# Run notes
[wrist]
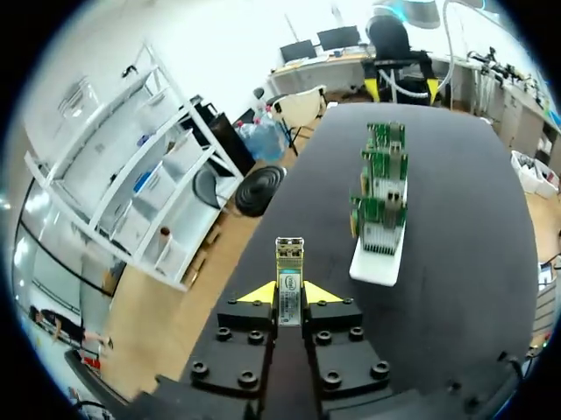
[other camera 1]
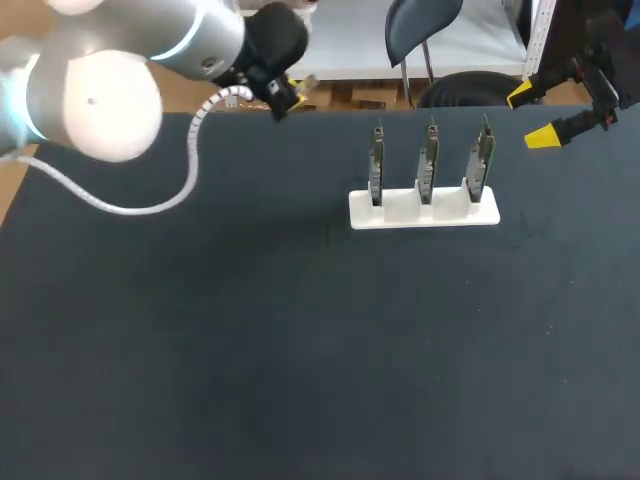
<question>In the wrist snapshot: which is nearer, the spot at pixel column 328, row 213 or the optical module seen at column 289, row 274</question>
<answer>the optical module seen at column 289, row 274</answer>
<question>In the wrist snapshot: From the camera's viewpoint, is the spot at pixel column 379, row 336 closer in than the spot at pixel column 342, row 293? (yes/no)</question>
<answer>yes</answer>
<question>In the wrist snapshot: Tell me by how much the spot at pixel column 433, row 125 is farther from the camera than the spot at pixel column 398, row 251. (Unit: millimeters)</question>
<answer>131 millimeters</answer>
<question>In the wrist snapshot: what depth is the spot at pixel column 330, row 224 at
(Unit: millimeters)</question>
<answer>350 millimeters</answer>
